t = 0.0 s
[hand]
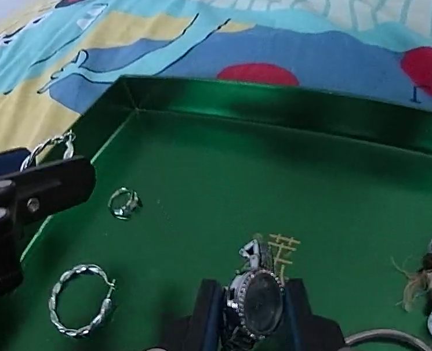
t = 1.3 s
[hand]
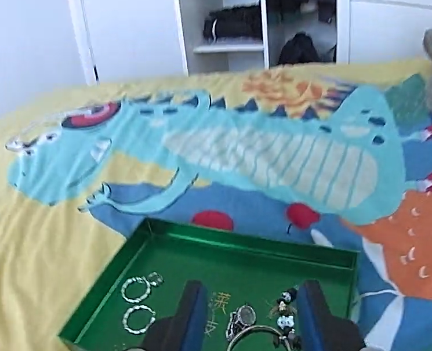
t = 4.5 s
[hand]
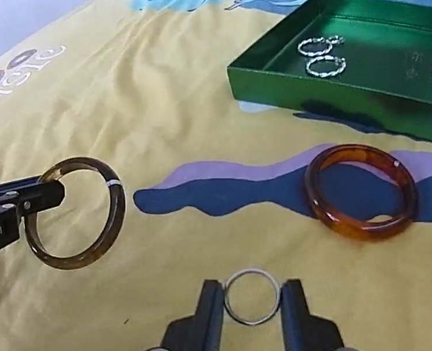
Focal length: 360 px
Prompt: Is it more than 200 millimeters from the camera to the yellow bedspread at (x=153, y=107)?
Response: Yes.

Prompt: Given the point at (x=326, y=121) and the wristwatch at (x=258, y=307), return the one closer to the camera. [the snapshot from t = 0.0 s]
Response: The wristwatch at (x=258, y=307).

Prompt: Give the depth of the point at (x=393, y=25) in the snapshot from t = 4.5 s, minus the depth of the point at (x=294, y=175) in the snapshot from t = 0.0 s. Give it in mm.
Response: 185 millimeters.

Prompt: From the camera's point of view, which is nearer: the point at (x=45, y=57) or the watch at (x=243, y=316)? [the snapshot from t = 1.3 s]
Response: The watch at (x=243, y=316).

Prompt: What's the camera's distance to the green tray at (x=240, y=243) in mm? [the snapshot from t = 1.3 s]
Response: 461 millimeters.

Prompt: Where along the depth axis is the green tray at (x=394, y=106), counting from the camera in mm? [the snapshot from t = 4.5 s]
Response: 234 millimeters.

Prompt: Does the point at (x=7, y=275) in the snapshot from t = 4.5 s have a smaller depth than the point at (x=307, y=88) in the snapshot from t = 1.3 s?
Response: Yes.

